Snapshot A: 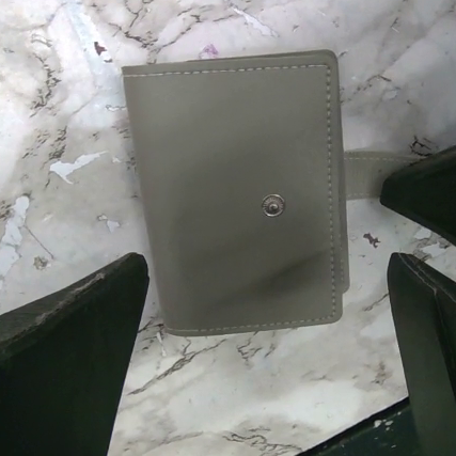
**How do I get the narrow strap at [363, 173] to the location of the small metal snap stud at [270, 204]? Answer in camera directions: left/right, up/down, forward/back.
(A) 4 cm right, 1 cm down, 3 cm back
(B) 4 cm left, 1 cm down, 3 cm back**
B

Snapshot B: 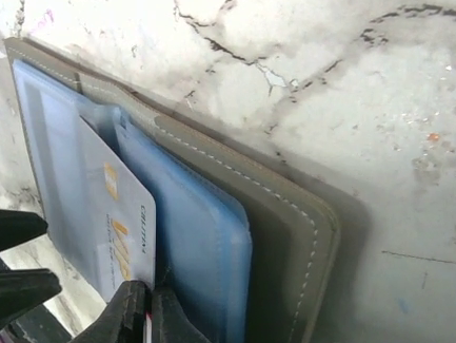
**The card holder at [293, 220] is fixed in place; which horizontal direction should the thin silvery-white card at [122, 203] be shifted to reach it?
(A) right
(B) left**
A

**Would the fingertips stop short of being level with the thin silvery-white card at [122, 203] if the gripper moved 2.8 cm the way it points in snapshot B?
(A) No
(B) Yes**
A

